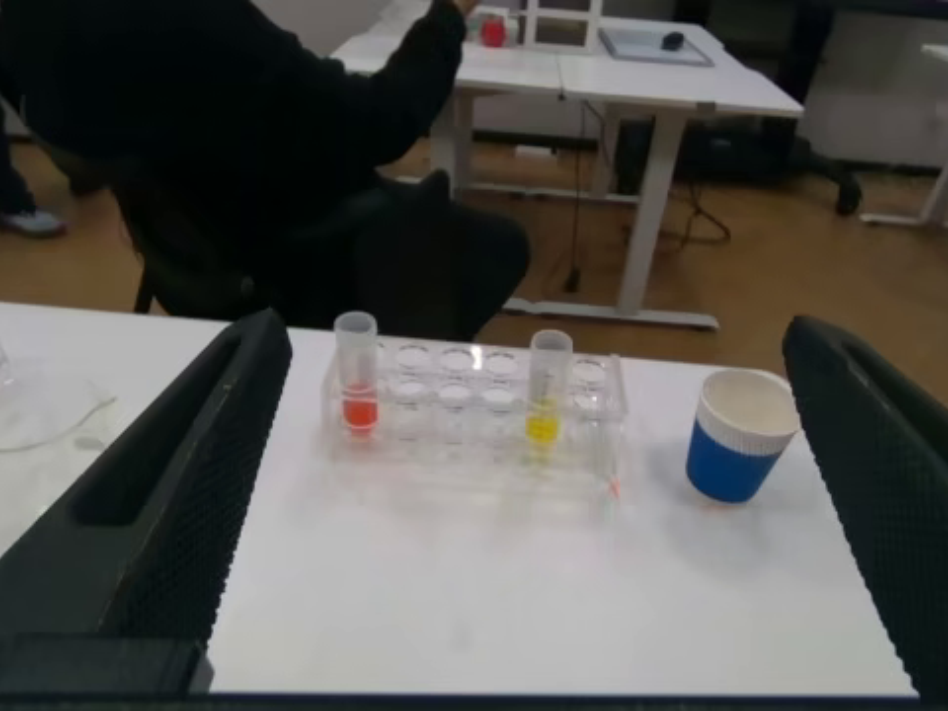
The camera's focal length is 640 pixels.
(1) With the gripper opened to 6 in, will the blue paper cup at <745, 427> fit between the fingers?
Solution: Yes
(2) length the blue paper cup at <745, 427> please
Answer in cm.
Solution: 10.2 cm
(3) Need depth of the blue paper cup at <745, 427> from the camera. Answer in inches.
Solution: 19.2 in
